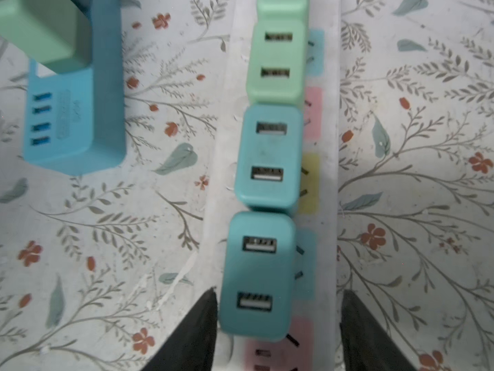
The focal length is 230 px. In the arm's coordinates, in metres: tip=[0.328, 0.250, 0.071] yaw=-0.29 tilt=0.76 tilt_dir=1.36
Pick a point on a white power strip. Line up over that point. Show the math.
White power strip: pixel (302, 357)
Where the gripper would land: (277, 303)
Gap right in the image ≈ 0.010 m
Gap up in the image ≈ -0.029 m
Image right, in the arm's axes = (cos(yaw), sin(yaw)) = (cos(-0.29), sin(-0.29)) = (0.958, -0.286)
Image up, in the arm's axes = (-sin(yaw), cos(yaw)) = (0.286, 0.958)
Move = gap right × image right + gap up × image up = 0.010 × (0.958, -0.286) + (-0.029) × (0.286, 0.958) = (0.001, -0.031) m
Target = tip + move = (0.328, 0.250) + (0.001, -0.031) = (0.329, 0.219) m
Length of the move = √(0.001² + (-0.031)²) = 0.031 m
Lined up to begin with (within 0.02 m)? 0.031 ≥ 0.02, so no
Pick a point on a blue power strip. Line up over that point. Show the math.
Blue power strip: pixel (74, 140)
Where the gripper would land: (277, 303)
Gap right in the image ≈ -0.136 m
Gap up in the image ≈ 0.085 m
Image right, in the arm's axes = (cos(yaw), sin(yaw)) = (cos(-0.29), sin(-0.29)) = (0.958, -0.286)
Image up, in the arm's axes = (-sin(yaw), cos(yaw)) = (0.286, 0.958)
Move = gap right × image right + gap up × image up = -0.136 × (0.958, -0.286) + 0.085 × (0.286, 0.958) = (-0.106, 0.120) m
Target = tip + move = (0.328, 0.250) + (-0.106, 0.120) = (0.222, 0.370) m
Length of the move = √((-0.106)² + 0.120²) = 0.160 m
Lined up to begin with (within 0.02 m)? 0.160 ≥ 0.02, so no
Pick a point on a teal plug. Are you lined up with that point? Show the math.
Teal plug: pixel (261, 244)
Where the gripper would land: (277, 303)
Gap right in the image ≈ -0.005 m
Gap up in the image ≈ 0.021 m
Image right, in the arm's axes = (cos(yaw), sin(yaw)) = (cos(-0.29), sin(-0.29)) = (0.958, -0.286)
Image up, in the arm's axes = (-sin(yaw), cos(yaw)) = (0.286, 0.958)
Move = gap right × image right + gap up × image up = -0.005 × (0.958, -0.286) + 0.021 × (0.286, 0.958) = (0.001, 0.022) m
Target = tip + move = (0.328, 0.250) + (0.001, 0.022) = (0.329, 0.272) m
Length of the move = √(0.001² + 0.022²) = 0.022 m
Lined up (within 0.02 m)? 0.022 ≥ 0.02, so no
